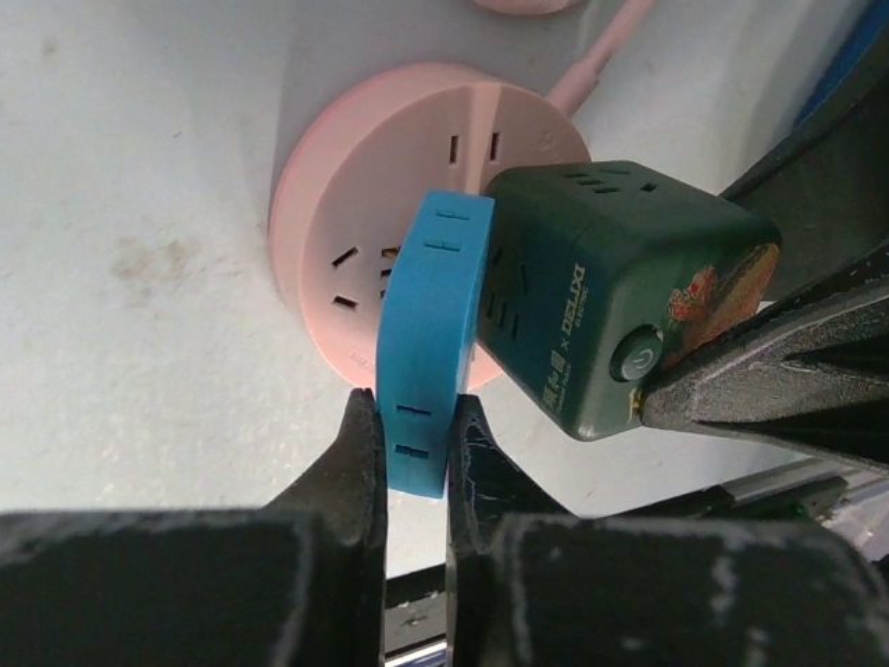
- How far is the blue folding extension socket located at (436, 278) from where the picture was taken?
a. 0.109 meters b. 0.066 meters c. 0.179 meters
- a. 0.109 meters
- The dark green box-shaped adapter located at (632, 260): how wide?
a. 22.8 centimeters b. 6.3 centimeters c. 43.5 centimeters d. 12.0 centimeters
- b. 6.3 centimeters
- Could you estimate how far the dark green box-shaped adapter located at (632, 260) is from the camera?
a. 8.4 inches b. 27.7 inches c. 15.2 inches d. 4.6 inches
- d. 4.6 inches
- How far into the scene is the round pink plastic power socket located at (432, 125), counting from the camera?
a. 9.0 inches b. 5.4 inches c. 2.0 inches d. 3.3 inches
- b. 5.4 inches
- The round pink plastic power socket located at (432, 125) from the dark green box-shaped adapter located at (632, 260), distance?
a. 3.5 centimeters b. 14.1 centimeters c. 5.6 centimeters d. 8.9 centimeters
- c. 5.6 centimeters
